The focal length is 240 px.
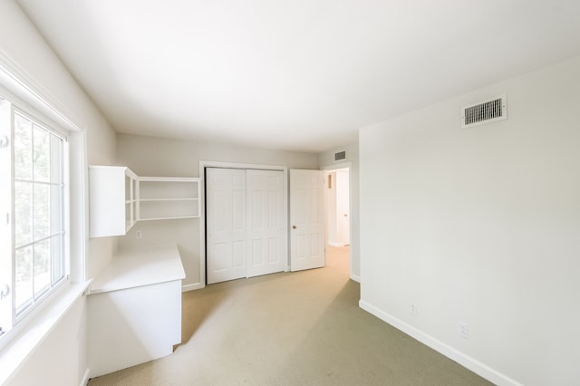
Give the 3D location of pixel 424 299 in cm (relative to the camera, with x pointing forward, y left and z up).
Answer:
(244, -140, -111)

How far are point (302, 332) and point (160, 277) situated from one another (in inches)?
63.0

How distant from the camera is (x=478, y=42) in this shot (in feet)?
4.55

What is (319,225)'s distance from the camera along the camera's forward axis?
489 cm

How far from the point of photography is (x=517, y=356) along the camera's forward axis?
1.80 m

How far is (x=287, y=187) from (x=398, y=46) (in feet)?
11.3

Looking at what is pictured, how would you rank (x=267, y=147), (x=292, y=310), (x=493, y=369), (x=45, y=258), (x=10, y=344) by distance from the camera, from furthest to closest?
1. (x=267, y=147)
2. (x=292, y=310)
3. (x=493, y=369)
4. (x=45, y=258)
5. (x=10, y=344)

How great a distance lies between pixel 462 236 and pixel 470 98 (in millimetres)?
1235

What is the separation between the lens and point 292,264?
4.62 m

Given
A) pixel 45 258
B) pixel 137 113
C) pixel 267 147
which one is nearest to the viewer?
pixel 45 258

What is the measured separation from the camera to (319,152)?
5.03m

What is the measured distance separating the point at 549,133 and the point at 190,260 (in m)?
4.32

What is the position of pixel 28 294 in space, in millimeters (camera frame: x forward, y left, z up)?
(1300, 1445, -563)

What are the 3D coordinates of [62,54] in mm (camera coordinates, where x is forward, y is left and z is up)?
(1458, 1413, 857)

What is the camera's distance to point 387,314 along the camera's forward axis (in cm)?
283

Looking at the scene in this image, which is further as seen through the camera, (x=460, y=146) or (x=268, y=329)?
(x=268, y=329)

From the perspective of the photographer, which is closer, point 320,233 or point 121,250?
point 121,250

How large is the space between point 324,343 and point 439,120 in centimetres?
252

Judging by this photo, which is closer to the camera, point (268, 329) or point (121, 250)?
point (268, 329)

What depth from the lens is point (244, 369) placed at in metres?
2.09

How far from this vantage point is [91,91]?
2.00 m

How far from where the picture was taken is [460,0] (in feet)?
3.55

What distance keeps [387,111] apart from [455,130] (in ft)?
2.20
